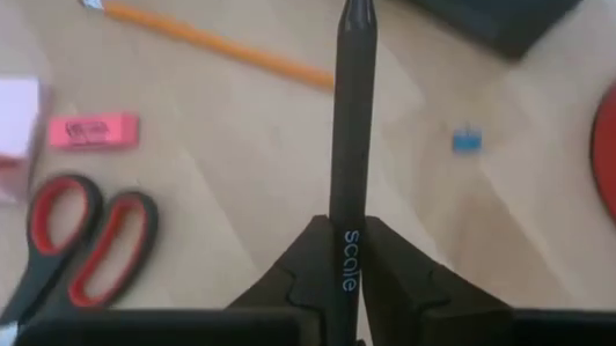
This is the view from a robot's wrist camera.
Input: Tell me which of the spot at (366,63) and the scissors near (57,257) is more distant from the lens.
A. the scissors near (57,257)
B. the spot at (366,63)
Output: A
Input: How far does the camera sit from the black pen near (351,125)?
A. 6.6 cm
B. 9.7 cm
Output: B
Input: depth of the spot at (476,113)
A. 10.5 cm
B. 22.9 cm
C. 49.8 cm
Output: B
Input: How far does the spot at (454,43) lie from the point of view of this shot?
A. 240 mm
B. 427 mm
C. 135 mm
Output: A
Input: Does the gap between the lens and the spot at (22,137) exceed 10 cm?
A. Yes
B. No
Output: A
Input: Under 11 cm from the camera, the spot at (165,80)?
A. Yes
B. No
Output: B
